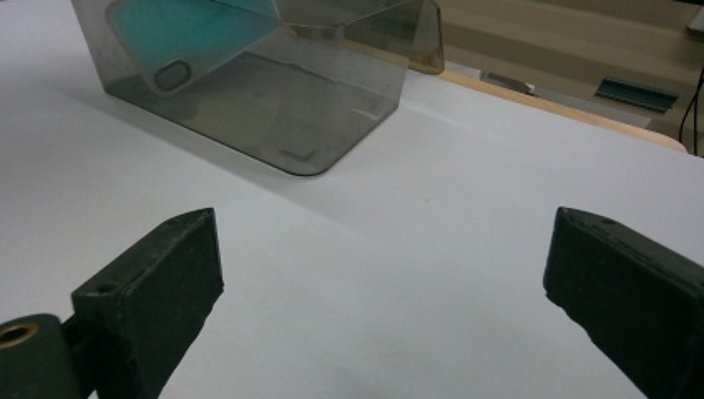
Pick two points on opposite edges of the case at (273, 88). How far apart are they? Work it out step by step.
True size ≈ 25.0 cm
Opposite edges: (103, 88), (402, 88)
Size in the image = 402 - 103 = 299 px
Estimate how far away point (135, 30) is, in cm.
24.2
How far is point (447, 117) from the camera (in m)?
0.342
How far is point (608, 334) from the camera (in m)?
0.077
